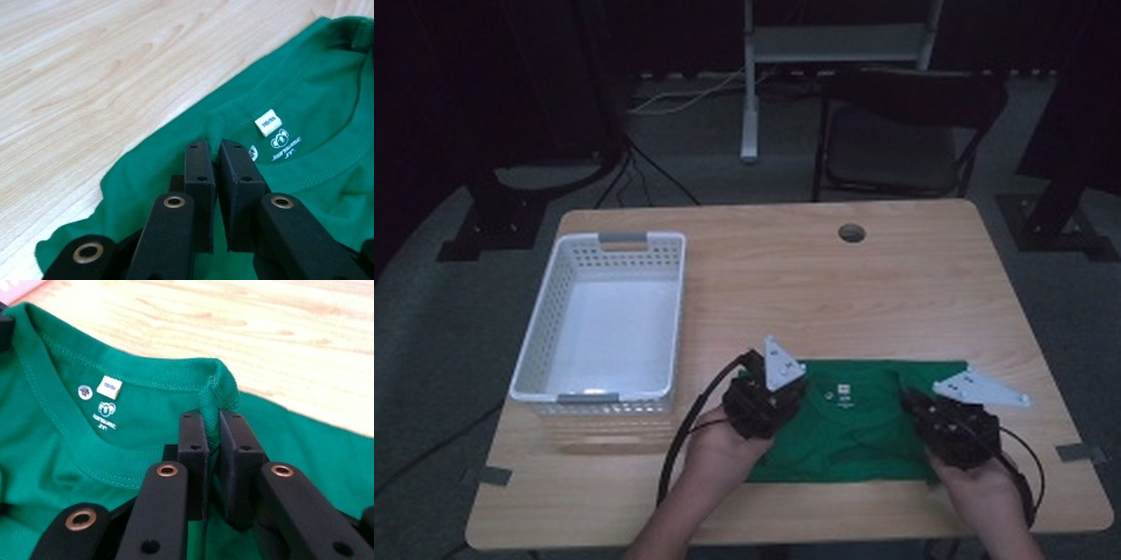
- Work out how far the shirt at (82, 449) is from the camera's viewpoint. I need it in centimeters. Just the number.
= 15.6
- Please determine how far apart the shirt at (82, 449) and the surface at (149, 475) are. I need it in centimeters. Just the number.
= 10.4
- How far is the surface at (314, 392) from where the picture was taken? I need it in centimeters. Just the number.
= 21.6
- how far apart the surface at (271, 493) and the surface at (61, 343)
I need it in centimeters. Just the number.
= 13.8
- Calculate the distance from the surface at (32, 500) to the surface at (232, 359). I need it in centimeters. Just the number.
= 19.4
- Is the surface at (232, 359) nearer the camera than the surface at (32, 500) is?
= Nope.
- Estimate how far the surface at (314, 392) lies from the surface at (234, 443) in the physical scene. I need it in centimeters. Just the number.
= 16.7
